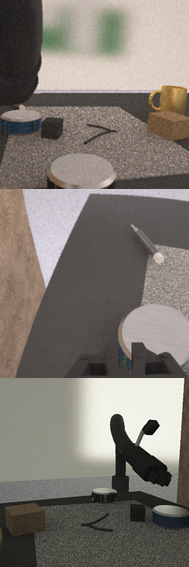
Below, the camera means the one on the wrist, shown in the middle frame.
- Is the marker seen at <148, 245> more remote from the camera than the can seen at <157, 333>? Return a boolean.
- true
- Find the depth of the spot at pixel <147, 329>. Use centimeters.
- 22.2 cm
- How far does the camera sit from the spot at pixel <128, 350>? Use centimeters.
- 20.7 cm
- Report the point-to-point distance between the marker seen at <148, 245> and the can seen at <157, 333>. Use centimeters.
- 19.0 cm
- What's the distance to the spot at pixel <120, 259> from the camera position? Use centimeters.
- 36.4 cm
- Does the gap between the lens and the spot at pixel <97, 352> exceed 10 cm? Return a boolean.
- true
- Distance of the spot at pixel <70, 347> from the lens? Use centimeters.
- 25.3 cm
